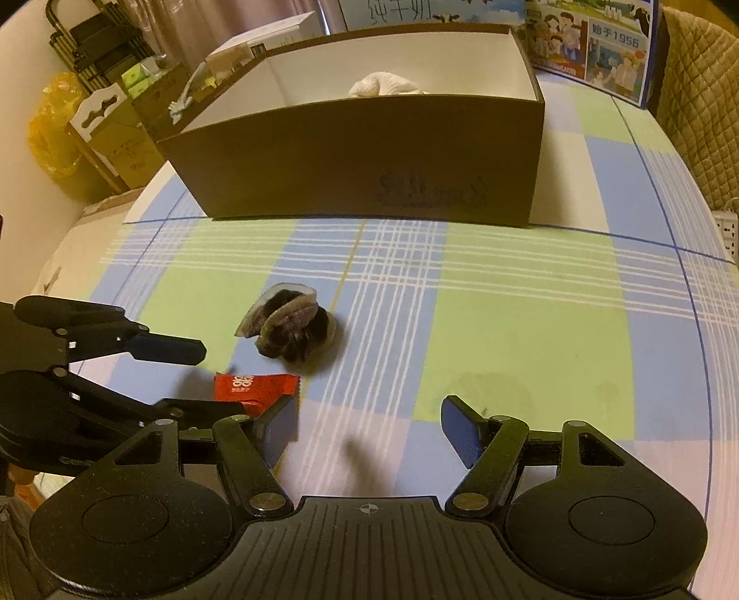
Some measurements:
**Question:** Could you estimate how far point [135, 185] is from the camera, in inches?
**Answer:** 41.5 in.

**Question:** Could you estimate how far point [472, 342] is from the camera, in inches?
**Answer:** 8.9 in.

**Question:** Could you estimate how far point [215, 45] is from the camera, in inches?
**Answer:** 45.0 in.

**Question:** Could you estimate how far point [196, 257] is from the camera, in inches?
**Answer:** 13.3 in.

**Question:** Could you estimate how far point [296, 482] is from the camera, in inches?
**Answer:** 7.9 in.

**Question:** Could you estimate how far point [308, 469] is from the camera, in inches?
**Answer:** 8.0 in.

